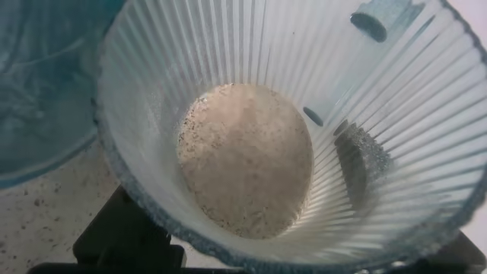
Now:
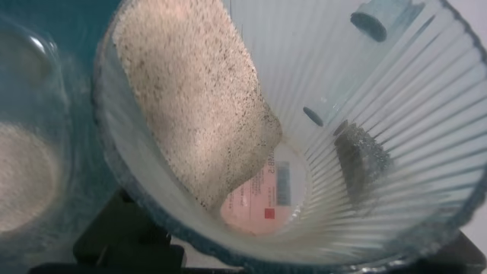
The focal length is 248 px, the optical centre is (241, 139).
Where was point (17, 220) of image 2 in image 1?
out of view
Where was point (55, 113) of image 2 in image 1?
out of view
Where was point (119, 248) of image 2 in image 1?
on the gripper
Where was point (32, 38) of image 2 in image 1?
out of view
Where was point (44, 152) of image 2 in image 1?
out of view
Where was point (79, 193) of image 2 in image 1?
[16, 90]
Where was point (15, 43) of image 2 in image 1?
out of view
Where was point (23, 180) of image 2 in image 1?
out of view
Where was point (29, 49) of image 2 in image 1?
out of view
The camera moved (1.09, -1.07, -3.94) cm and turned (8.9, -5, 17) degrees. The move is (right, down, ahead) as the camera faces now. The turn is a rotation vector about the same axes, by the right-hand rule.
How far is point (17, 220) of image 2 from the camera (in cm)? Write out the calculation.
Same point in image 1: out of view, so can't triangulate
Depth by eye ≈ 16.4 cm
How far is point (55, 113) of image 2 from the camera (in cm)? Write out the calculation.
Same point in image 1: out of view, so can't triangulate
Depth by eye ≈ 19.6 cm
